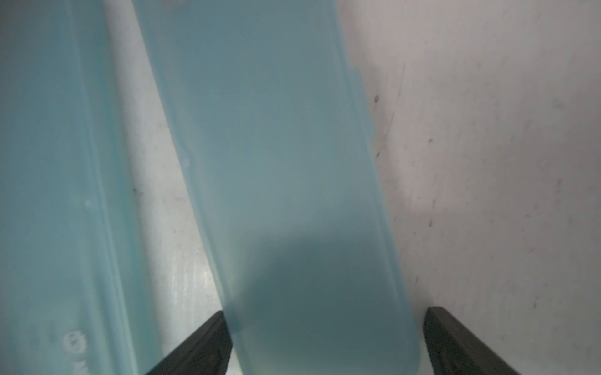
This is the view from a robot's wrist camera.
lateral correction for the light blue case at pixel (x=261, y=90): left
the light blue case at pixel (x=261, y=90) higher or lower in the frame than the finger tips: higher
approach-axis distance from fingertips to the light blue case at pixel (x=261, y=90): 3.8 cm
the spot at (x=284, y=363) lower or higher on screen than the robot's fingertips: lower
